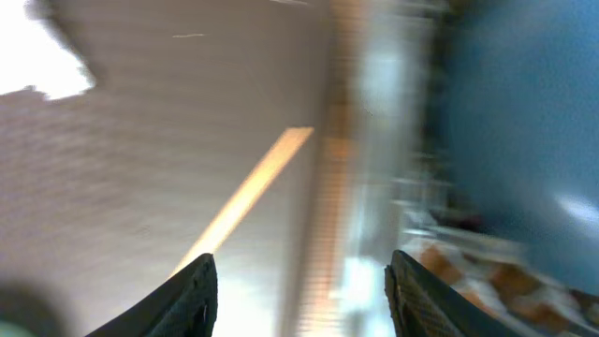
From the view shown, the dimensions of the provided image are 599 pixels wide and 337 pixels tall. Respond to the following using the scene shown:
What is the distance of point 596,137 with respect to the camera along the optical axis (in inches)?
5.21

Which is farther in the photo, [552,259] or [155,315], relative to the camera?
[552,259]

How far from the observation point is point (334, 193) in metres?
0.233

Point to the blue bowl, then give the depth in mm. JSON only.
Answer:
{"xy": [524, 112], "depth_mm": 144}

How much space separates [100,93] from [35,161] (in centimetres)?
7.5

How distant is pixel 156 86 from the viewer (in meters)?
0.243

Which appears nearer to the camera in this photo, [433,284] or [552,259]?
[433,284]

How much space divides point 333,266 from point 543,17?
191mm

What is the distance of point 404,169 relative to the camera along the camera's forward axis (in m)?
0.234

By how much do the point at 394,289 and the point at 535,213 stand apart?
0.353 feet

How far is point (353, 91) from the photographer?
0.239 m

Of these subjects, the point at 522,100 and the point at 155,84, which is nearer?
the point at 522,100

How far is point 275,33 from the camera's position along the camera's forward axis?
0.245 m

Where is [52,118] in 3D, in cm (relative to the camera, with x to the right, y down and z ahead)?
(-19.7, -3.9, 24.2)

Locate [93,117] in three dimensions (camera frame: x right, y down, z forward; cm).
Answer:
(-16.4, -4.0, 24.2)

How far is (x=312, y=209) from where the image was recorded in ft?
0.763

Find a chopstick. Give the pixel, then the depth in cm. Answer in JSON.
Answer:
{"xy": [248, 201], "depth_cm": 23.4}

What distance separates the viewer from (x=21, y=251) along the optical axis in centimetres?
23.4

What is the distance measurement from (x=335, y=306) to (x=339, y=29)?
0.708 ft
